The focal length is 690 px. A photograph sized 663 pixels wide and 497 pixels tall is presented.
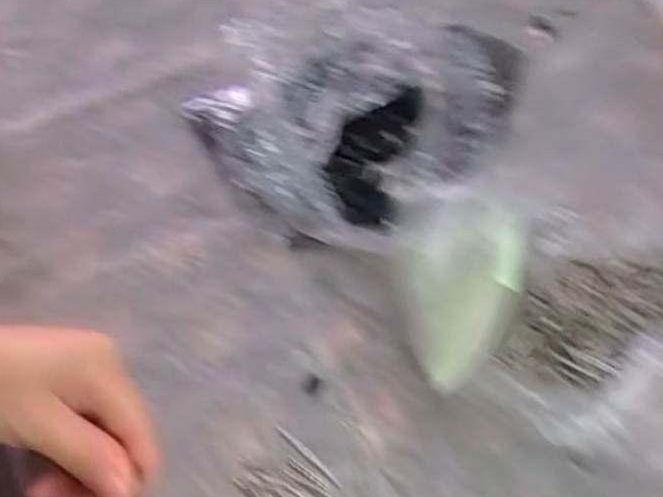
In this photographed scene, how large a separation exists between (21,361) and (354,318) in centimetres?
16.2

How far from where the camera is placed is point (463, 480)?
0.334 metres

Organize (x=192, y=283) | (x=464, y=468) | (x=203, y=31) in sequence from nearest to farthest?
1. (x=464, y=468)
2. (x=192, y=283)
3. (x=203, y=31)

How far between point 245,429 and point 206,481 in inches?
1.15

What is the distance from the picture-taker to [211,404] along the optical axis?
0.347 meters

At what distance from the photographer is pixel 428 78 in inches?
13.72

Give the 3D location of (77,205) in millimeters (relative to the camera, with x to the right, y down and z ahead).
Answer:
(-143, -25, 386)

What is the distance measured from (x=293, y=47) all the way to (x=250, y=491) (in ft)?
0.773

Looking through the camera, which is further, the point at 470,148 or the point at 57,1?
the point at 57,1

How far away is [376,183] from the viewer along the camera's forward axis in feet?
1.273

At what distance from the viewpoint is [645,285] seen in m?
0.352

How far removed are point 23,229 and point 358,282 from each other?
186 mm

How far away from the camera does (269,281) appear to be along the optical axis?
37.2 cm

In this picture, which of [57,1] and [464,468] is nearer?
[464,468]

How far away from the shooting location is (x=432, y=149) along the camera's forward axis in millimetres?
360

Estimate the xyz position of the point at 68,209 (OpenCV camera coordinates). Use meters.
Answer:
(-0.147, -0.022, 0.384)

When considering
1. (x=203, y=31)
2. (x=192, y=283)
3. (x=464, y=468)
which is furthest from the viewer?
(x=203, y=31)

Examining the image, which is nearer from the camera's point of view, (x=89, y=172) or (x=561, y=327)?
(x=561, y=327)

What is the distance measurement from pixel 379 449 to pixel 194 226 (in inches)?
6.14

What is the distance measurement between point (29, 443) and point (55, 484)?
2.5 centimetres

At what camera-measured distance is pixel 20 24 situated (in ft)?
1.506

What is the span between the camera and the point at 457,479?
33.5 centimetres

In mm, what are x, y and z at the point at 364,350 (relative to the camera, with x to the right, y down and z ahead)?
(17, 53, 361)
